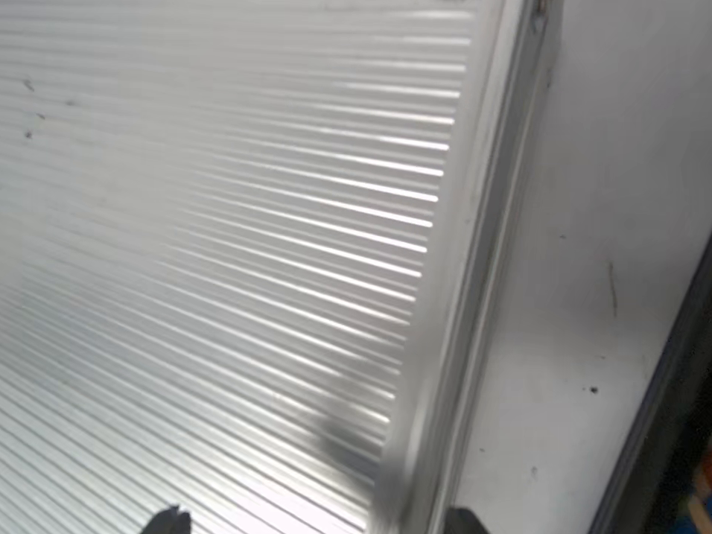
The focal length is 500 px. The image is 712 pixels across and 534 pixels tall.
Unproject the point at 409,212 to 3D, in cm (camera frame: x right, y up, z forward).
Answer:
(1.1, 1.1, 10.9)

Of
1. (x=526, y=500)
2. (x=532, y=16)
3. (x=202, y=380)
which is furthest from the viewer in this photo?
(x=526, y=500)

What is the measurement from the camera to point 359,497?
0.114 metres

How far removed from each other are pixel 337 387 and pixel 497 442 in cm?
6.6

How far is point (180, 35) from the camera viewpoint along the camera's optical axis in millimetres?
134

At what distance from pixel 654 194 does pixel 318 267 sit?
3.73 inches

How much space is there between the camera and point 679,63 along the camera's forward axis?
0.140 meters

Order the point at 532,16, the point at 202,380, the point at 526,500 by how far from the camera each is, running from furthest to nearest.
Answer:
the point at 526,500 → the point at 202,380 → the point at 532,16

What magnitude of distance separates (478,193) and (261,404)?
6.9 centimetres

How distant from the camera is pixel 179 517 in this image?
89mm

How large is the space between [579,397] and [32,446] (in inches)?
6.65

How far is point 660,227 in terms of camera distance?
0.142 metres

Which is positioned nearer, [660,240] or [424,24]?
[424,24]

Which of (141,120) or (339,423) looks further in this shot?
(141,120)

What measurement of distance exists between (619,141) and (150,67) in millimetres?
134

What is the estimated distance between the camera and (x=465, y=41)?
0.343 ft

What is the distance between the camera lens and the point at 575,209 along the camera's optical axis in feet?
0.491

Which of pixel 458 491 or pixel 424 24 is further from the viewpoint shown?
pixel 458 491

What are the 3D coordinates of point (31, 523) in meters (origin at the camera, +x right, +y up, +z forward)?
(-0.105, -0.077, 0.154)

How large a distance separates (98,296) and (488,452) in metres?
0.125

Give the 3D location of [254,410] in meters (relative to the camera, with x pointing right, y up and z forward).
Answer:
(-0.026, -0.033, 0.123)

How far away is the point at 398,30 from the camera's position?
110mm

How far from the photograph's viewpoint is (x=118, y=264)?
0.459 ft
